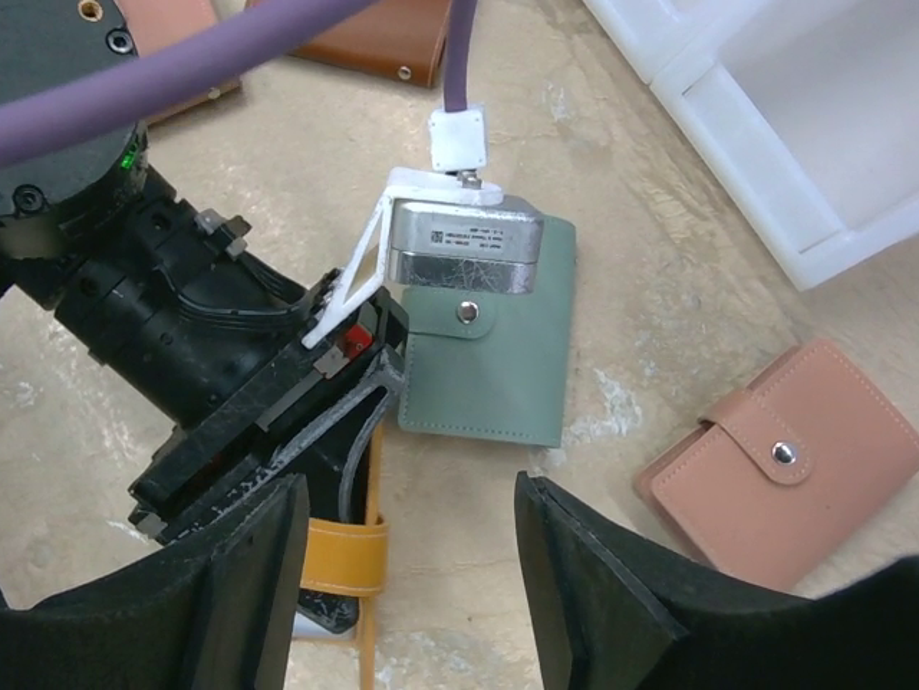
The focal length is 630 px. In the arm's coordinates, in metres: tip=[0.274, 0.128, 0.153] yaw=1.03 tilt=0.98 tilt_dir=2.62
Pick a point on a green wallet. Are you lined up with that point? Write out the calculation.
Green wallet: pixel (490, 360)
Spot straight below the gripper: (418, 507)
Gap right in the picture ~ 0.032 m
Gap up in the picture ~ 0.063 m
Picture right, in the arm's axes = (cos(yaw), sin(yaw)) = (cos(1.03), sin(1.03)) = (0.515, 0.857)
Picture up, in the arm's axes = (-sin(yaw), cos(yaw)) = (-0.857, 0.515)
Move = gap right * picture right + gap up * picture up = 0.032 * (0.515, 0.857) + 0.063 * (-0.857, 0.515) = (-0.038, 0.060) m
Goal = tip + move = (0.274, 0.128) + (-0.038, 0.060) = (0.236, 0.188) m
Length of the move = sqrt((-0.038)**2 + 0.060**2) = 0.071 m
Lined up (within 0.02 m)? 0.071 >= 0.02, so no
